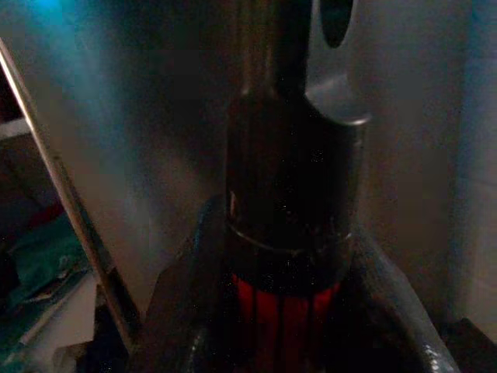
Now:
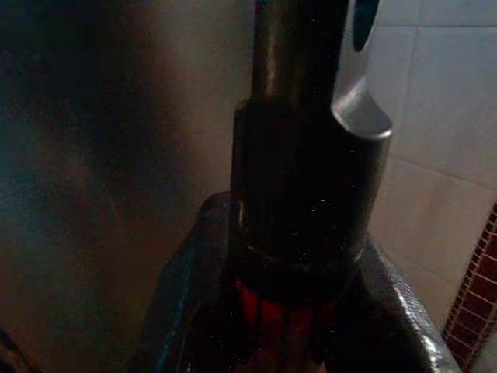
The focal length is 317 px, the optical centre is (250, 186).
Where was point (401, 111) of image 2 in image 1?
out of view
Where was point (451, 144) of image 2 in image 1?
out of view
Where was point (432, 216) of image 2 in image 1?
out of view
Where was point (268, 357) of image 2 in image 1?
on the gripper
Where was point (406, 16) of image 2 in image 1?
out of view
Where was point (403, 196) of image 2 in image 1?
out of view
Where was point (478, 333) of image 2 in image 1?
out of view
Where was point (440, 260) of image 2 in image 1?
out of view
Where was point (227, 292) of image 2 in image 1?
on the gripper
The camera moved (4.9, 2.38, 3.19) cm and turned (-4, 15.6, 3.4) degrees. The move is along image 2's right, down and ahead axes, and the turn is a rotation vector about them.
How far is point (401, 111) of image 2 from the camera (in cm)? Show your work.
In image 1: out of view, so can't triangulate
Depth by eye: about 55.3 cm
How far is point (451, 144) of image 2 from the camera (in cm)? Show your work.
In image 1: out of view, so can't triangulate
Depth by eye: about 51.2 cm
